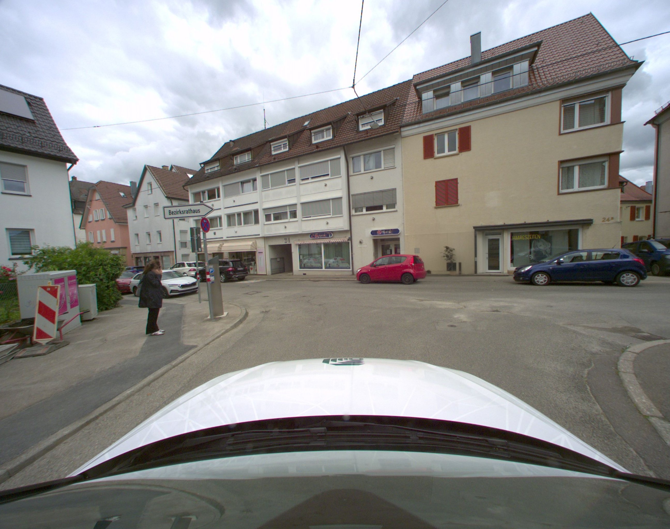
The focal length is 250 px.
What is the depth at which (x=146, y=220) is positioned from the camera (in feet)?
100

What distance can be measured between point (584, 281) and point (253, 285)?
1644 centimetres

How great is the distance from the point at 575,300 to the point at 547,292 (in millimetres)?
1358

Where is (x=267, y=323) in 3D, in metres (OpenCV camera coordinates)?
(-1.97, 1.64, 6.88)

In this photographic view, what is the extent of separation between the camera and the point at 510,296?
8.54 m

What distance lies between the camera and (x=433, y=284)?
41.7 ft

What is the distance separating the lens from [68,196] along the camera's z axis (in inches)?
524

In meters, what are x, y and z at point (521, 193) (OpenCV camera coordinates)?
(9.71, -3.64, 13.37)

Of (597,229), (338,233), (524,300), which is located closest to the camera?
(524,300)

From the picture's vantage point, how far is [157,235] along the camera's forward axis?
98.8ft

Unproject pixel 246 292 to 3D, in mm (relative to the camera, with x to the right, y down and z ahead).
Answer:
(-5012, 1552, 13489)

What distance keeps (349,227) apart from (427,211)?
5419 millimetres

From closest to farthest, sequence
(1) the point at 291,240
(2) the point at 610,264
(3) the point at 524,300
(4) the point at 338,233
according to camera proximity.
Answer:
(3) the point at 524,300 → (2) the point at 610,264 → (4) the point at 338,233 → (1) the point at 291,240

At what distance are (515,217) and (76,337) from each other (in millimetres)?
17799

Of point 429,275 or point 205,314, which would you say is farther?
point 429,275

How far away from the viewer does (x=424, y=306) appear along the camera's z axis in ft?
25.7

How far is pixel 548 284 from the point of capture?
10944mm

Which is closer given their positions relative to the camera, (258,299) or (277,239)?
(258,299)

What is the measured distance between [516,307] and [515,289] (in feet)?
11.2

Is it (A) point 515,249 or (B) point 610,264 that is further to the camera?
(A) point 515,249

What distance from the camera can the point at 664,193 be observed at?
16.6 metres

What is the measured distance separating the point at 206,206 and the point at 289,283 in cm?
996

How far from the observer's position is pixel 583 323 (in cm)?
575
